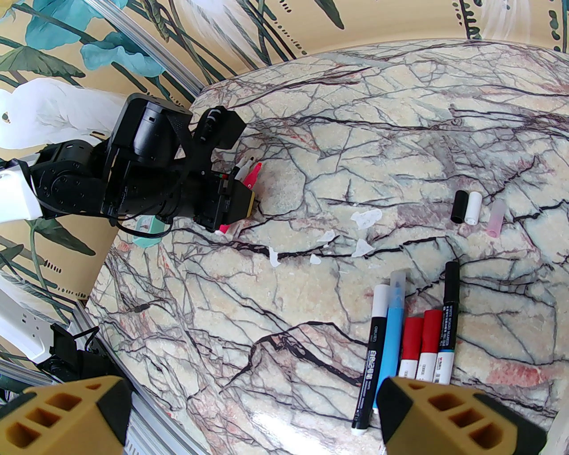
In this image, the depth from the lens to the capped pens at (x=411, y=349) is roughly 211 millimeters.
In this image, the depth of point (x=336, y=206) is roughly 344 millimeters.
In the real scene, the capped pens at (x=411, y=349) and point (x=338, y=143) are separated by 283 millimeters, point to point.
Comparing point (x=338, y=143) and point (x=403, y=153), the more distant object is point (x=338, y=143).
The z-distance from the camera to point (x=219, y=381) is 325 millimeters.
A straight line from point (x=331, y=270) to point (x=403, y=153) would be 166 millimeters long.
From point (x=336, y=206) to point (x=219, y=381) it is 252 millimeters.
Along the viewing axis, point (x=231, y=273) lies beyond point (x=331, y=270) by 85 millimeters.
